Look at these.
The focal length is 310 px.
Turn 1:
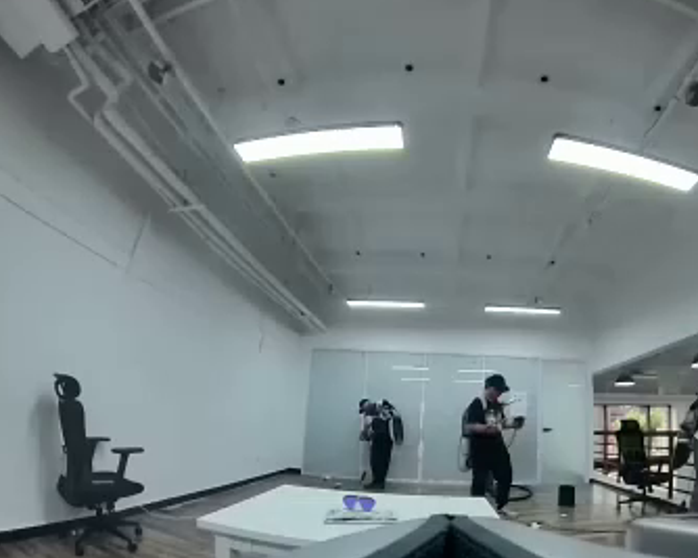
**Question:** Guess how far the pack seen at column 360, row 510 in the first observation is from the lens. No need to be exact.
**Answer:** 0.8 m.

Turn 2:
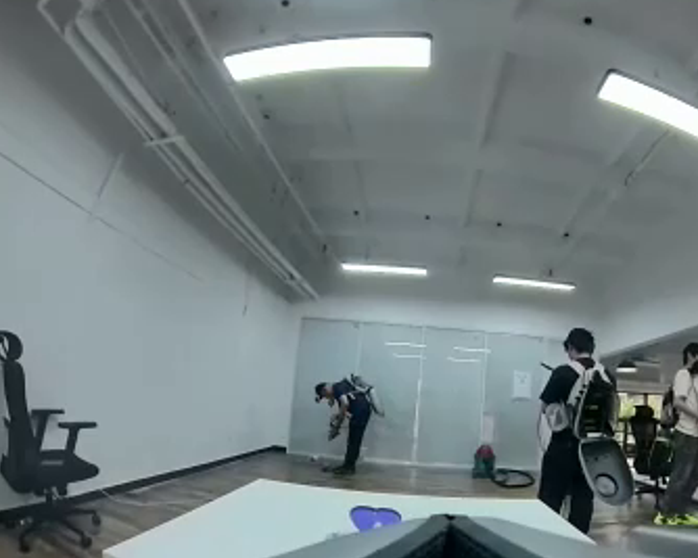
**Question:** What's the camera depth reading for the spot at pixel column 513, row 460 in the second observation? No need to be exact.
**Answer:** 3.8 m.

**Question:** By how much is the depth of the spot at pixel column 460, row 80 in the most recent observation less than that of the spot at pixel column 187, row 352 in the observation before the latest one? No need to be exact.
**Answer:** 0.7 m.

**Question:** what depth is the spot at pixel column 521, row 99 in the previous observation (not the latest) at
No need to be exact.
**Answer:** 2.3 m.

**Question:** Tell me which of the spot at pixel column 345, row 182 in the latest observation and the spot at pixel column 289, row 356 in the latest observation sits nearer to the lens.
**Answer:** The spot at pixel column 345, row 182 in the latest observation.

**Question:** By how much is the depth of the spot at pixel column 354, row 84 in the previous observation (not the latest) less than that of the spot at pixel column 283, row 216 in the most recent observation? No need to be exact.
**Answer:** 1.9 m.

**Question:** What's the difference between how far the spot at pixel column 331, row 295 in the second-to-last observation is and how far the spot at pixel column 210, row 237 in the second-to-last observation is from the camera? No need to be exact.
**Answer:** 2.9 m.

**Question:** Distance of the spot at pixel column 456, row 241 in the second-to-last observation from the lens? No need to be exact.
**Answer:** 4.4 m.

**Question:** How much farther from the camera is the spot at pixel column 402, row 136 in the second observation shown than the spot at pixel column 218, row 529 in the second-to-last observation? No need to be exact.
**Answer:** 2.7 m.

